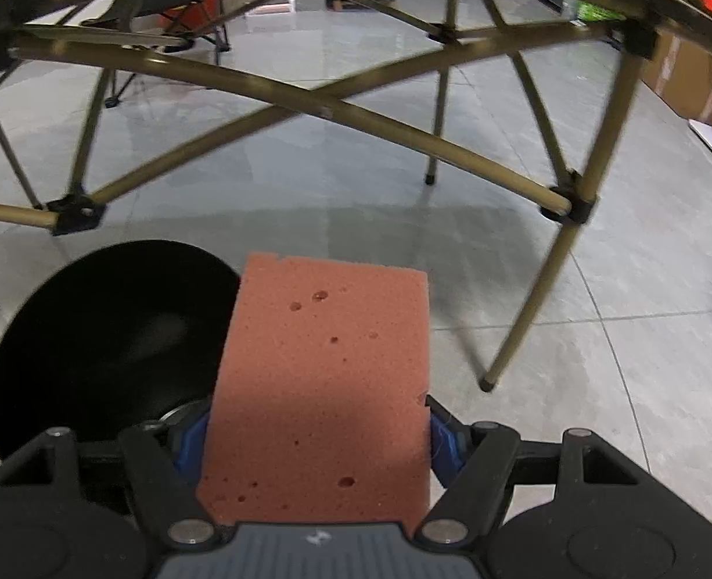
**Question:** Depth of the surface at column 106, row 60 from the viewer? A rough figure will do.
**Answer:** about 18cm

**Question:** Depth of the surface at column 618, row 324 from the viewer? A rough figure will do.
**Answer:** about 62cm

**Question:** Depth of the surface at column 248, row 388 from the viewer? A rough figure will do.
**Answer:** about 12cm

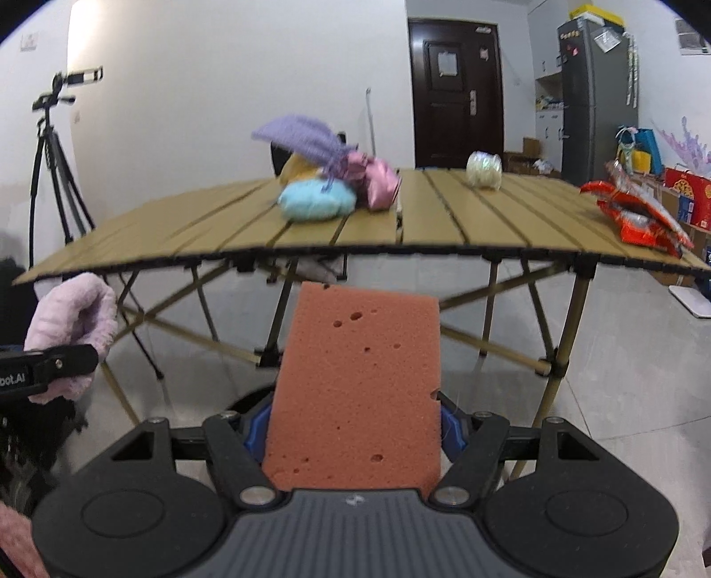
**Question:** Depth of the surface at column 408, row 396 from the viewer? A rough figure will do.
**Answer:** about 12cm

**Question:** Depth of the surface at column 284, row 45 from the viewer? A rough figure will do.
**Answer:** about 140cm

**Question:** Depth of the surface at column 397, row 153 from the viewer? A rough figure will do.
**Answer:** about 172cm

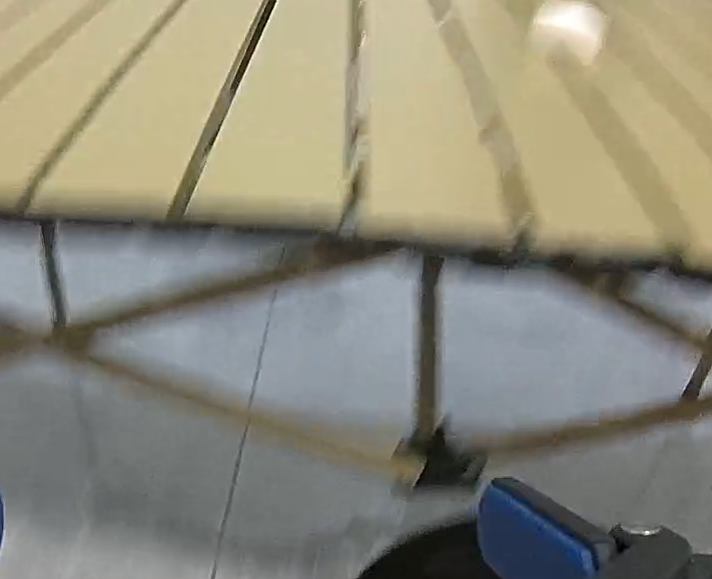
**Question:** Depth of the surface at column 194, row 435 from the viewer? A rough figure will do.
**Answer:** about 81cm

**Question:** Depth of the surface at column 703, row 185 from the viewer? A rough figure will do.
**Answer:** about 29cm

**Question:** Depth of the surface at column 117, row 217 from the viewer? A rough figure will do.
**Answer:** about 24cm

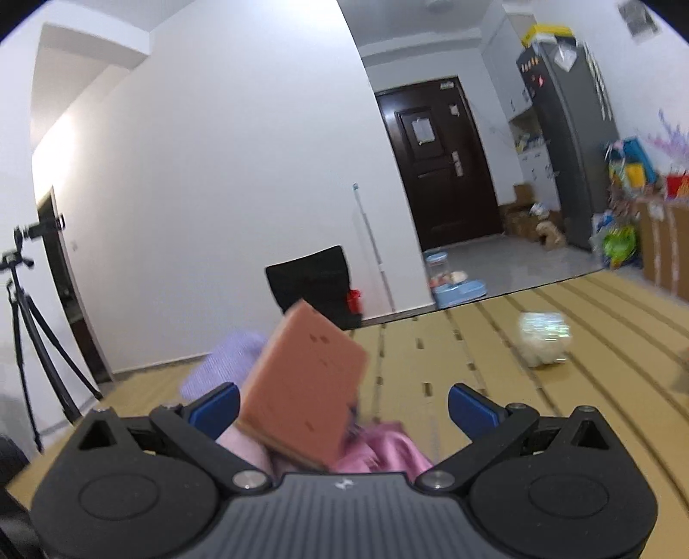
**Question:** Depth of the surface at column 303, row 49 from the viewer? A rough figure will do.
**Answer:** about 138cm

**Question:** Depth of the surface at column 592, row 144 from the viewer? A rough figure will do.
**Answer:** about 164cm

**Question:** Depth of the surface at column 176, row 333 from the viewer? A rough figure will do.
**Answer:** about 210cm

